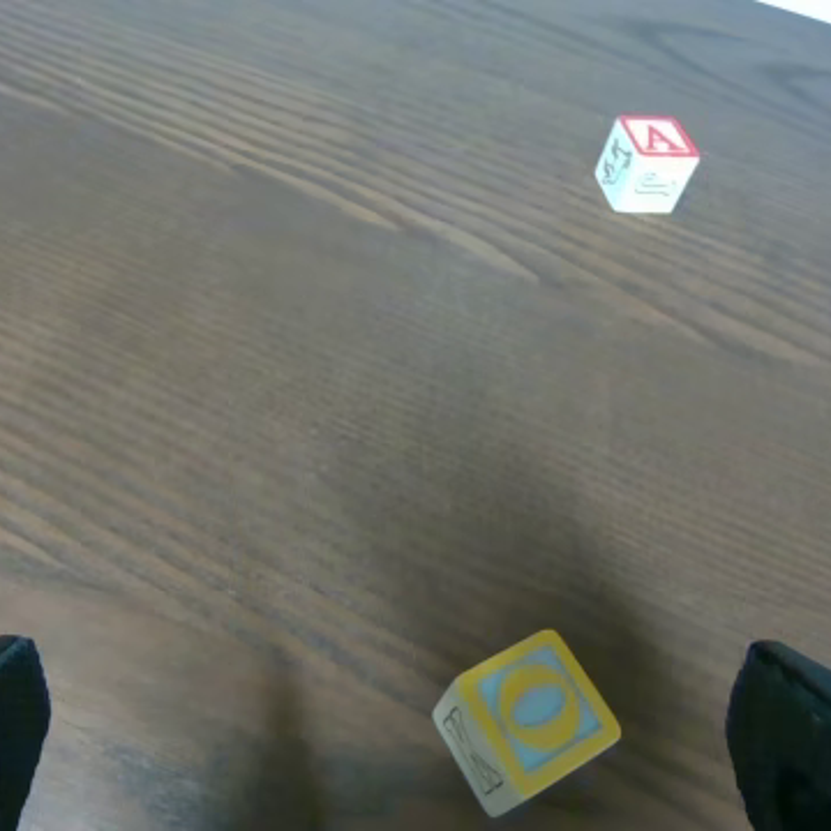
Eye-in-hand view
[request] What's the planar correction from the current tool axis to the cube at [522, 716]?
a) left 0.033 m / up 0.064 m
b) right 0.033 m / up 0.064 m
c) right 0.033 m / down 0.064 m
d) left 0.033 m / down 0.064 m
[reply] c
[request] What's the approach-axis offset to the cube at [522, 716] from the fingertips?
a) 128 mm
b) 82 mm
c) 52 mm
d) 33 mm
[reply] c
